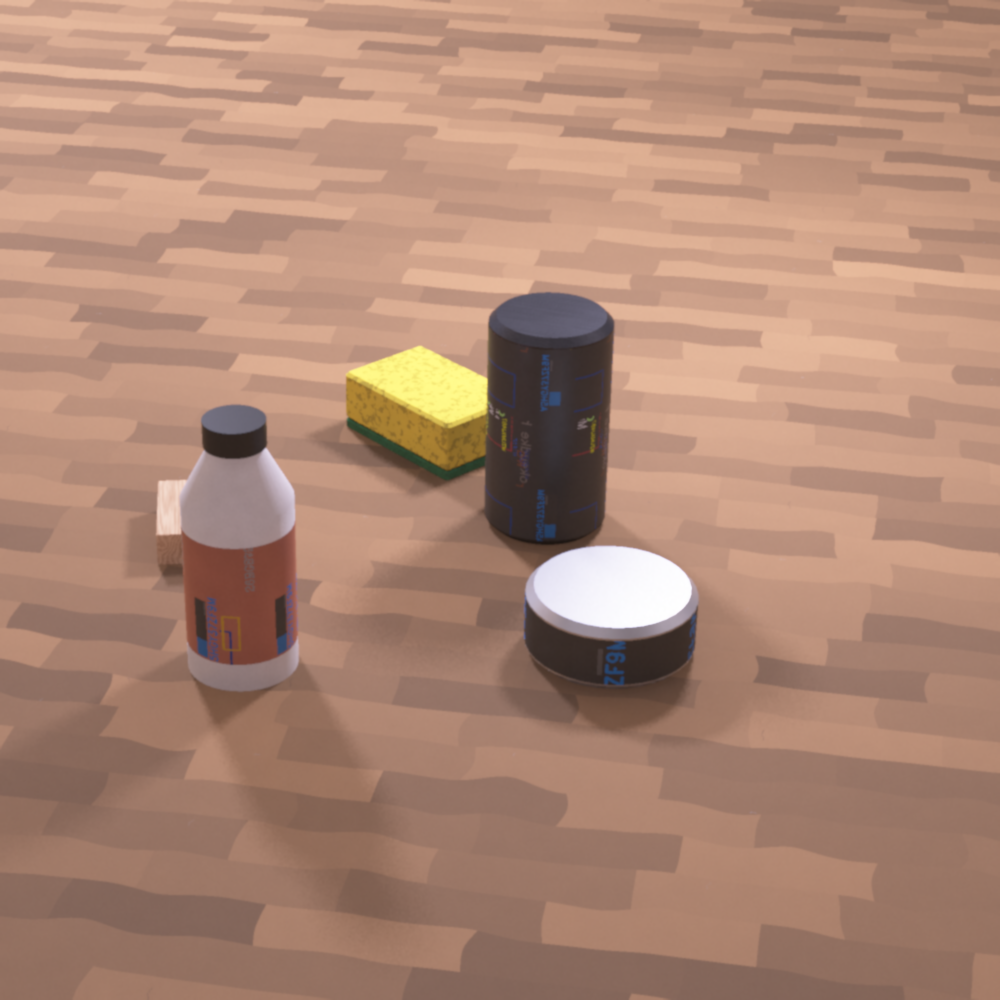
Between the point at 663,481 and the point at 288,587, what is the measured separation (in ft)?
0.940

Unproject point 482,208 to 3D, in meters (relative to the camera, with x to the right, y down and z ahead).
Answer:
(-0.013, -0.212, 1.628)

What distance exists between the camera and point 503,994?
0.889 meters

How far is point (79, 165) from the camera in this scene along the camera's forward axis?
168.7cm

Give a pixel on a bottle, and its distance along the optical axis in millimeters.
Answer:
(239, 557), 1038 millimeters

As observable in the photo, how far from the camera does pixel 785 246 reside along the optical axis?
1.577m

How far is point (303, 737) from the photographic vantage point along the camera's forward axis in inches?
40.98

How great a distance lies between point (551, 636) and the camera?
1.077 metres

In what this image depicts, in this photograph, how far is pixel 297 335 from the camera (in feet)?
4.690

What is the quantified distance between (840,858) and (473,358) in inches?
20.66

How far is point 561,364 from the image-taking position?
45.14 inches

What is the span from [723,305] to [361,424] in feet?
0.988

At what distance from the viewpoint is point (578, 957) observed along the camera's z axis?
2.985 feet

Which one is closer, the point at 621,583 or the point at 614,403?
the point at 621,583

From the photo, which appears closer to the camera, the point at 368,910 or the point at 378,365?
the point at 368,910

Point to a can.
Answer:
[548, 417]

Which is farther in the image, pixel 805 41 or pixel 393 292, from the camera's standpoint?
pixel 805 41

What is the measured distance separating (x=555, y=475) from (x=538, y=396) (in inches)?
1.85

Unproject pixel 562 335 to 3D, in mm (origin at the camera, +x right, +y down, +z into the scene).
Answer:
(32, -84, 1146)
